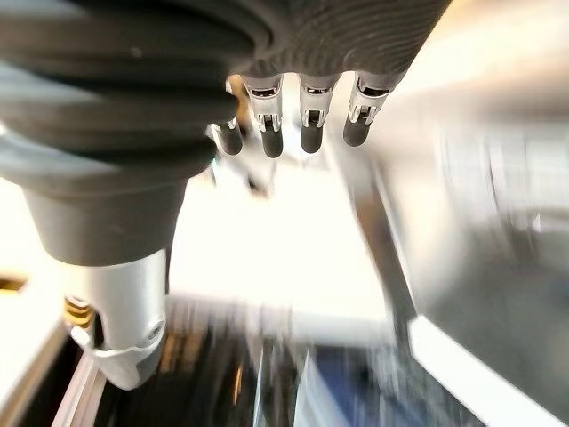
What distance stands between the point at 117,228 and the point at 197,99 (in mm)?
37

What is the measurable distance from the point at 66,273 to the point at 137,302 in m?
0.022

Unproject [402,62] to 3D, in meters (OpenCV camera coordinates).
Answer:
(0.041, -0.052, 0.089)

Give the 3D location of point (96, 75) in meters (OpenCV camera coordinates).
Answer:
(-0.031, -0.027, 0.050)

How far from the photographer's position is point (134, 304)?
0.093 meters

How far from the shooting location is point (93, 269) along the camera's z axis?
78 millimetres

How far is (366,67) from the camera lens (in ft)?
0.292

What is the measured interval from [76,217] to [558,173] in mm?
320

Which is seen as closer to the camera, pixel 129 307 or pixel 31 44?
pixel 31 44

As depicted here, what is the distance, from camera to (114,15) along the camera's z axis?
0.047 meters

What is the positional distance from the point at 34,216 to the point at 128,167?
3.2 cm

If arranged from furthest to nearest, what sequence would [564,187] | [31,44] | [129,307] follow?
[564,187]
[129,307]
[31,44]

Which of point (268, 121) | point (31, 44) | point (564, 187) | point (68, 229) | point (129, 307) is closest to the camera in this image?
point (31, 44)

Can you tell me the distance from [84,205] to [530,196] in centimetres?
33.5

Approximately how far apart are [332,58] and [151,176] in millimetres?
61

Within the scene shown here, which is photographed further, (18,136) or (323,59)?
(323,59)

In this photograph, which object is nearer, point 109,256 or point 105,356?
point 109,256

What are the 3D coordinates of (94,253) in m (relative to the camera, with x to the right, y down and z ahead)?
(-0.046, 0.007, 0.074)

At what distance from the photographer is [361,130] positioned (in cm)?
15.7

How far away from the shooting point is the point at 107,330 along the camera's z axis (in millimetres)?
99

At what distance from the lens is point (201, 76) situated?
6.0 centimetres

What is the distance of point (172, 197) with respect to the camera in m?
0.073

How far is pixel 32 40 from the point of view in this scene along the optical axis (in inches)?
1.75
